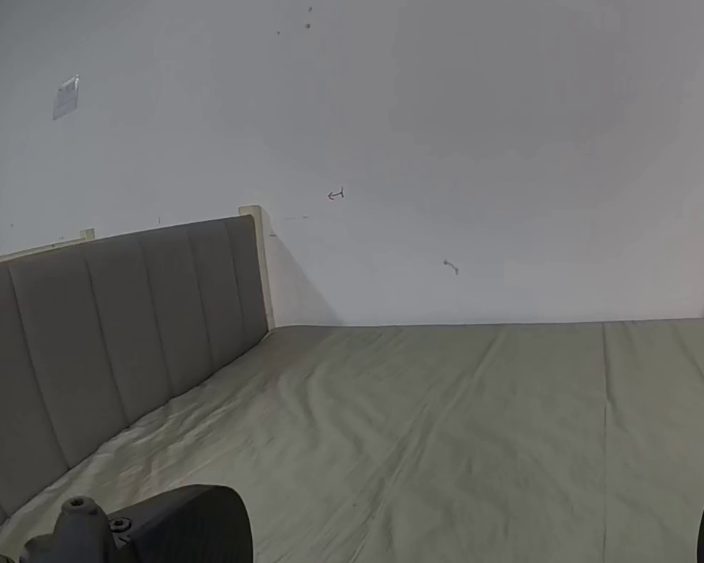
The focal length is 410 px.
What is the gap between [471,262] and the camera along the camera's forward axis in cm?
112.4

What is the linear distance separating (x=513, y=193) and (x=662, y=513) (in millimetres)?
903

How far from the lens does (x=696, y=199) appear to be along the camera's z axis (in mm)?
858

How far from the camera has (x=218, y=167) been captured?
1.332 meters

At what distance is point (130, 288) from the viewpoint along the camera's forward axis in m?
0.779

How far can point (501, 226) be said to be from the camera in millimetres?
1076

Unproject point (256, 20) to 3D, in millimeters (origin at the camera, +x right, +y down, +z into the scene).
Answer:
(-377, -855, 1193)

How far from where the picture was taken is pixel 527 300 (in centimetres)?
109.0

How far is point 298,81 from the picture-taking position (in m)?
1.185

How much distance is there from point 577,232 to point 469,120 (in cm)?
44.3

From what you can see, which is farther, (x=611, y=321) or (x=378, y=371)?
(x=611, y=321)

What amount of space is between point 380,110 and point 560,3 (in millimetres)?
619

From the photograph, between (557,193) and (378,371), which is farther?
(557,193)

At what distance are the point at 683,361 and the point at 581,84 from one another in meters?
0.794

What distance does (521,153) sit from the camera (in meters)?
1.016

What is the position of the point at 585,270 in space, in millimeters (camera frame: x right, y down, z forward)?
(654, -33, 1019)

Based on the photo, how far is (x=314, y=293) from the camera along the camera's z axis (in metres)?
1.303

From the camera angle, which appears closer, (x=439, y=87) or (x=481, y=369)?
(x=481, y=369)

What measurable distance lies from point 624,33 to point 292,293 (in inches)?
50.98

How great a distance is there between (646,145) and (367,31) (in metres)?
0.890

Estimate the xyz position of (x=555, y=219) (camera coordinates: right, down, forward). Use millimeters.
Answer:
(557, -180, 1020)
